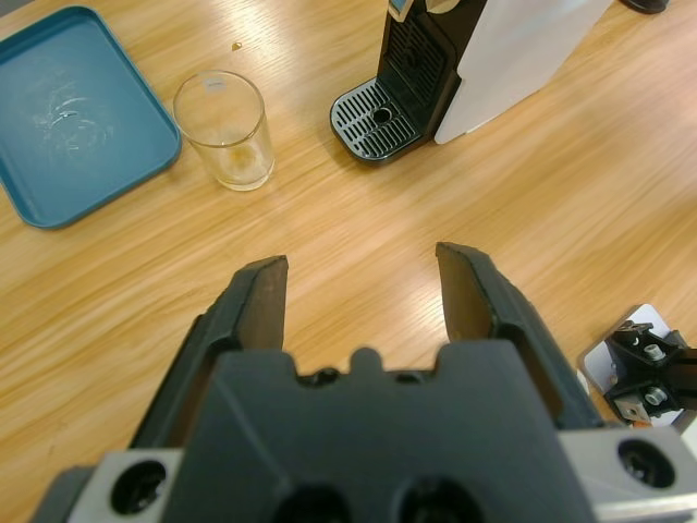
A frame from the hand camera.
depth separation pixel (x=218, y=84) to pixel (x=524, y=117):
11 centimeters
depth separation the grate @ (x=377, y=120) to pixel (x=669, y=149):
6 centimeters
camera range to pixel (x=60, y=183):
32 centimeters
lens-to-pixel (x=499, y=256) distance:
35 centimeters
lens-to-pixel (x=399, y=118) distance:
34 centimeters
